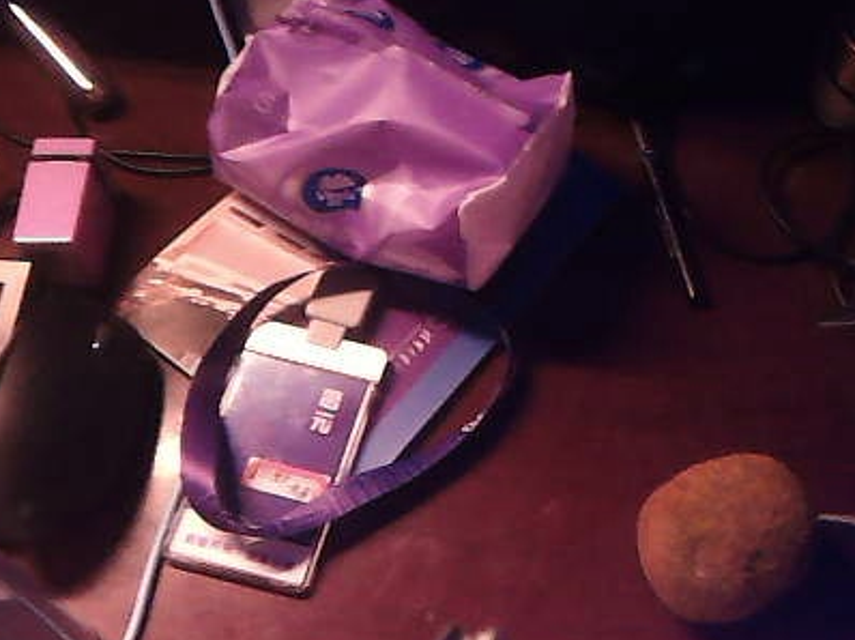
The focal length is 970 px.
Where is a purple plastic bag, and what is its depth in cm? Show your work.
Location: (389, 136)
Endpoints: (230, 65), (544, 204)
Span in pixels = √((544 − 230)² + (204 − 65)²) = 343 px
True span ≈ 14.7 cm
Depth = focal length × true span / span in pixels = 970 × 14.7 / 343 = 41.6 cm
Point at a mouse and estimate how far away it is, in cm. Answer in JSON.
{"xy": [59, 426], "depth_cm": 37.3}
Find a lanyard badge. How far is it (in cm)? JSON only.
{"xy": [303, 426], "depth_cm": 41.5}
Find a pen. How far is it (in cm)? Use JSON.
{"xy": [667, 209], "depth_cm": 49.7}
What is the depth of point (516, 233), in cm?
42.3
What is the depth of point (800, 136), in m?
0.541
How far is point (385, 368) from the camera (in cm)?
43.6
